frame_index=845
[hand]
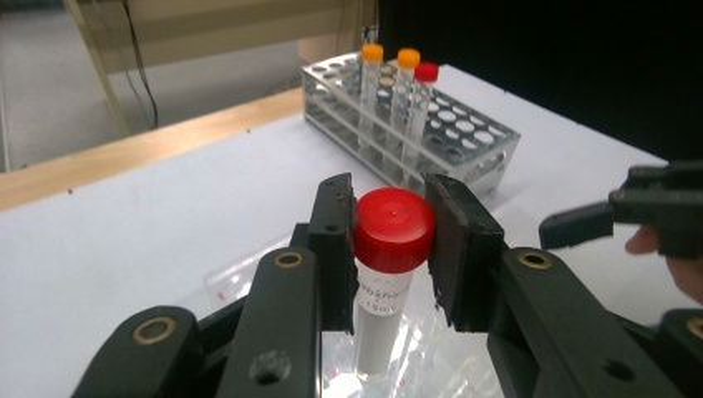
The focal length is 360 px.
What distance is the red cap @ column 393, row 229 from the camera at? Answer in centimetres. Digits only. 9.1
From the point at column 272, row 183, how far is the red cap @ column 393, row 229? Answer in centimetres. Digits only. 31.3
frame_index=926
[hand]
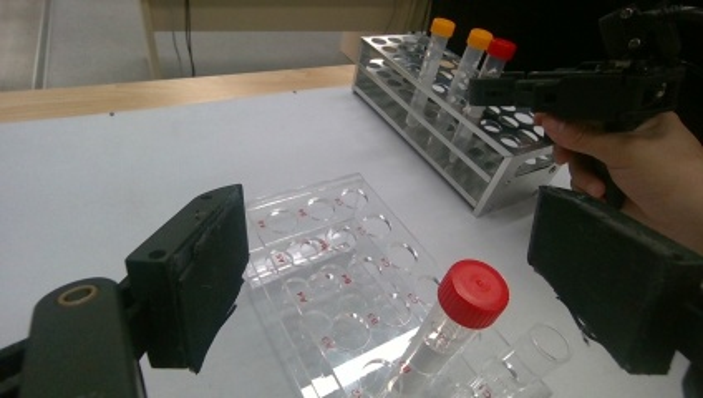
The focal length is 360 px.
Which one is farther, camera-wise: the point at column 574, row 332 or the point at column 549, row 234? point at column 574, row 332
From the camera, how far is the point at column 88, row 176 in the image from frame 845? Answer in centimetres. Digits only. 40.8
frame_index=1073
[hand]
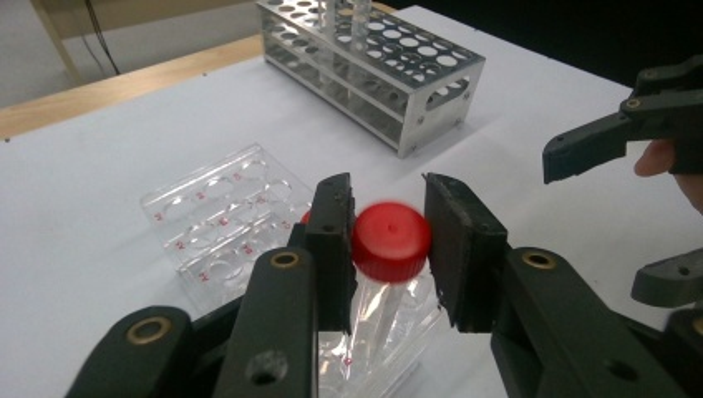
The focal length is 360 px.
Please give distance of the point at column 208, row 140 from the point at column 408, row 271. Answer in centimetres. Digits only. 30.5
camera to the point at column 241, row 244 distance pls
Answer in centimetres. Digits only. 18.4
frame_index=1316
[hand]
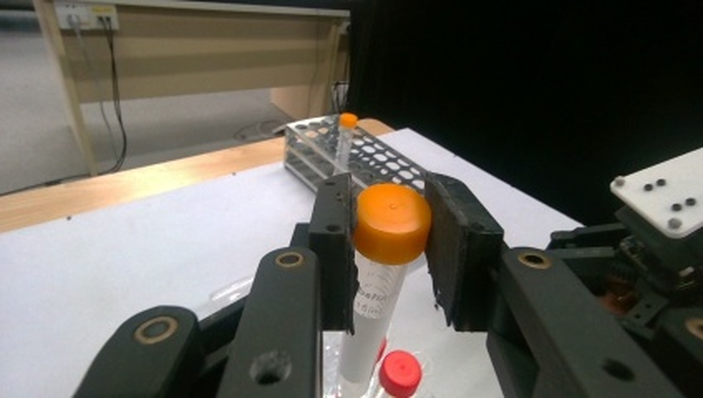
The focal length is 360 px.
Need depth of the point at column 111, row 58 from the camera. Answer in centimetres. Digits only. 130.7
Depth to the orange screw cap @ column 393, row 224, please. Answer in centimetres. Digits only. 9.9
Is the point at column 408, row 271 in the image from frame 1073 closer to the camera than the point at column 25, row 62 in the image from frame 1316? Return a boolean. true
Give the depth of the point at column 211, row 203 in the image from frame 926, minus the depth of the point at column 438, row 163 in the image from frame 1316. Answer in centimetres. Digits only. -57.8
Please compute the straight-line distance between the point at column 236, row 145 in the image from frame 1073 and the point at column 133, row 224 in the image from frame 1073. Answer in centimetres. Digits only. 11.5
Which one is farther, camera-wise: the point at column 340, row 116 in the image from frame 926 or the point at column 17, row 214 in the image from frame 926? point at column 340, row 116 in the image from frame 926
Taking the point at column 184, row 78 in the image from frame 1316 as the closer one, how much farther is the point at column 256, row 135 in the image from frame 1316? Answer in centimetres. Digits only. 60.7
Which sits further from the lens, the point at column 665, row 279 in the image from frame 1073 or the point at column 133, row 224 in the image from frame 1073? point at column 133, row 224 in the image from frame 1073
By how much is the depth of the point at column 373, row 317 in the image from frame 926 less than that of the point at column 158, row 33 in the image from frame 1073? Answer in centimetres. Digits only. 194.4
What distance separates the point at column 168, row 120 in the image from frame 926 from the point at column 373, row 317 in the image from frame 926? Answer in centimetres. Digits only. 30.9
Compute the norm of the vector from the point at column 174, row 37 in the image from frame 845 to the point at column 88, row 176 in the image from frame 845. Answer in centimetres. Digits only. 120.9
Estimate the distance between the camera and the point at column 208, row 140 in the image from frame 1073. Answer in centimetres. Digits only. 34.8
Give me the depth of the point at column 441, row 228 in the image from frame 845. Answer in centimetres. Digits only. 9.3
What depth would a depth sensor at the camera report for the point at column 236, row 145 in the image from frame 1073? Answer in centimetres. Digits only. 34.5
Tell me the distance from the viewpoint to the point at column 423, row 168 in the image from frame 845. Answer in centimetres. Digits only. 34.2
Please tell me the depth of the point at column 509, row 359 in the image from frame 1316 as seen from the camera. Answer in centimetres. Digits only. 7.3
